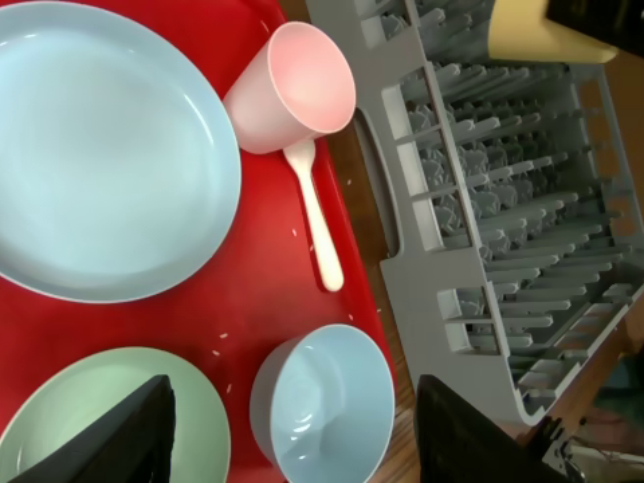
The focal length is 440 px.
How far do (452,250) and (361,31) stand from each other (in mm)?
209

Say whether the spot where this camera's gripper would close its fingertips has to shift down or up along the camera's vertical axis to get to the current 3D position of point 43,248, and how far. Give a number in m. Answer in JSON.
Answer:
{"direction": "up", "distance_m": 0.030}

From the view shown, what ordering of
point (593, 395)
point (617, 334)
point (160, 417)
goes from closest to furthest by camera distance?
point (160, 417)
point (593, 395)
point (617, 334)

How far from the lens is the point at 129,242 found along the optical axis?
273mm

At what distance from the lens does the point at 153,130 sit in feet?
0.97

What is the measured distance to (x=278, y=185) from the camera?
36.1 centimetres

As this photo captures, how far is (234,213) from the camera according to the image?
304 millimetres

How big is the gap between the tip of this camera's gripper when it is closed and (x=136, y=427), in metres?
0.04

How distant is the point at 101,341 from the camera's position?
25.6 cm

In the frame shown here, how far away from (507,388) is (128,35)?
0.39 meters

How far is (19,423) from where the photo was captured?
0.20 m

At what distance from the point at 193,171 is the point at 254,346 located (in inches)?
5.40

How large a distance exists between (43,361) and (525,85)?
65.7 cm

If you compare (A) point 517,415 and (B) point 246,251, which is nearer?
(B) point 246,251

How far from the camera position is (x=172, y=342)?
0.28m

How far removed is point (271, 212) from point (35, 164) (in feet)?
0.55

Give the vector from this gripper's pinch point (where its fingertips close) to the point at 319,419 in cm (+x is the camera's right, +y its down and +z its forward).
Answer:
(0.4, 11.0, 25.7)

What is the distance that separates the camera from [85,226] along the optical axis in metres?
0.26

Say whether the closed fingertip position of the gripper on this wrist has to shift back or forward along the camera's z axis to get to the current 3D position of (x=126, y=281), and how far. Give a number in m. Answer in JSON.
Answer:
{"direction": "forward", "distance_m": 0.170}

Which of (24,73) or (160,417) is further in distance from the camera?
(24,73)

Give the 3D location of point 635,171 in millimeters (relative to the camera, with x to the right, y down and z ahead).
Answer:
(501, -113, 718)

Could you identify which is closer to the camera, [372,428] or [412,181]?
[372,428]

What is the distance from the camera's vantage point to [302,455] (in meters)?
0.33

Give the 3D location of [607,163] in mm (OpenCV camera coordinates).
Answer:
(435, -120, 684)

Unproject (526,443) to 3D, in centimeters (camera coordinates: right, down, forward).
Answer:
(26.0, 25.8, 56.4)

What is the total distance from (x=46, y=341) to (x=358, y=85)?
32.2 cm

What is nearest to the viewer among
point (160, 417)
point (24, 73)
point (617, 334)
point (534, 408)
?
point (160, 417)
